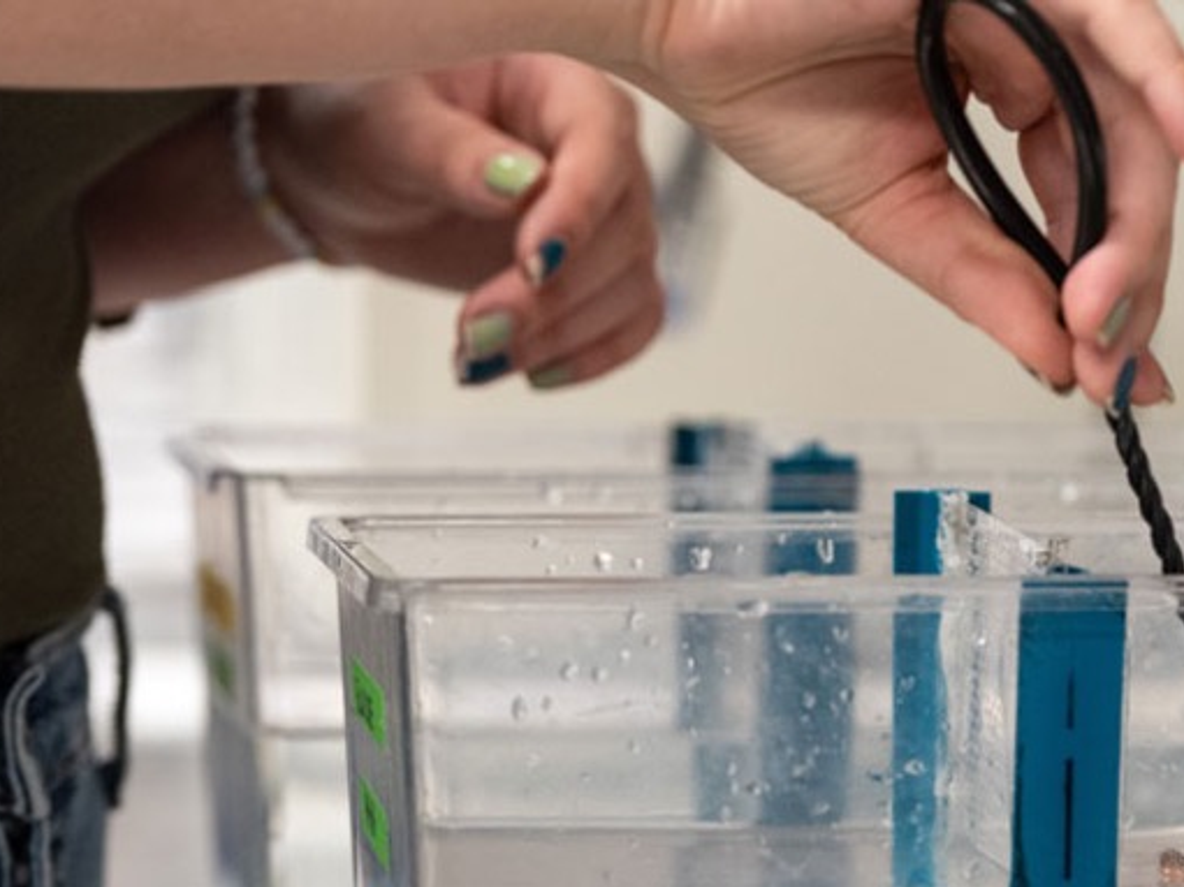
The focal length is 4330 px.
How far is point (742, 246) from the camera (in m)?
1.74
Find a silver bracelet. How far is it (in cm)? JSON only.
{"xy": [260, 179], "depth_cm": 100.3}
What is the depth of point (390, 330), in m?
1.65
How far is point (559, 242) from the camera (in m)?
0.94
